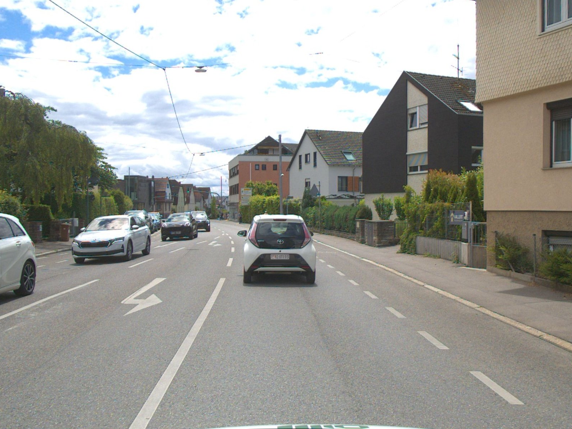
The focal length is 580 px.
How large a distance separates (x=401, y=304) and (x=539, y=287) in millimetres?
3074

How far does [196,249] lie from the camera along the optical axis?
2388cm

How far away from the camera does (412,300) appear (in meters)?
10.4

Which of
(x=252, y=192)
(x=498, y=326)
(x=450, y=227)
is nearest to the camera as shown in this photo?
(x=498, y=326)

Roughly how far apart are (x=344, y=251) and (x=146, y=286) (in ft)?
42.8

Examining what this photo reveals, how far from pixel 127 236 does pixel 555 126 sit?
13.1 metres

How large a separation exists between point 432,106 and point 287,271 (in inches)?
1042

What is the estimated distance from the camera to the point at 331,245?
2766 cm

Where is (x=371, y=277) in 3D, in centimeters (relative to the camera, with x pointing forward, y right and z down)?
(1408, 209, 147)

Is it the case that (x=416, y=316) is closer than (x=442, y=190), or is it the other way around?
(x=416, y=316)

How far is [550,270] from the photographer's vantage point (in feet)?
35.1

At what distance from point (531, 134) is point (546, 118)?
489mm

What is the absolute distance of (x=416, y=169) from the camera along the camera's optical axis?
3743 cm

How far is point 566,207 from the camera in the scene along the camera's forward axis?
39.4 feet

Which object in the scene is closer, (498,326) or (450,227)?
(498,326)

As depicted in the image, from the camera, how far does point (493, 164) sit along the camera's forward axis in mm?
13941

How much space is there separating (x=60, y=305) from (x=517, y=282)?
29.1 ft

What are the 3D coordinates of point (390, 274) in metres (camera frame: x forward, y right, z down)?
(15.03, 2.72, 1.48)

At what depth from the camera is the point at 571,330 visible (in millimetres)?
7517

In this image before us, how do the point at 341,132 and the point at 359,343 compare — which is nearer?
the point at 359,343

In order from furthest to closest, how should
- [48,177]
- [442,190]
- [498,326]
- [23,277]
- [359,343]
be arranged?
[48,177], [442,190], [23,277], [498,326], [359,343]

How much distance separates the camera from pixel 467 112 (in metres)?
34.5

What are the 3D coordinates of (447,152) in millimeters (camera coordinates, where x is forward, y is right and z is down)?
(34466, 9708, -3518)
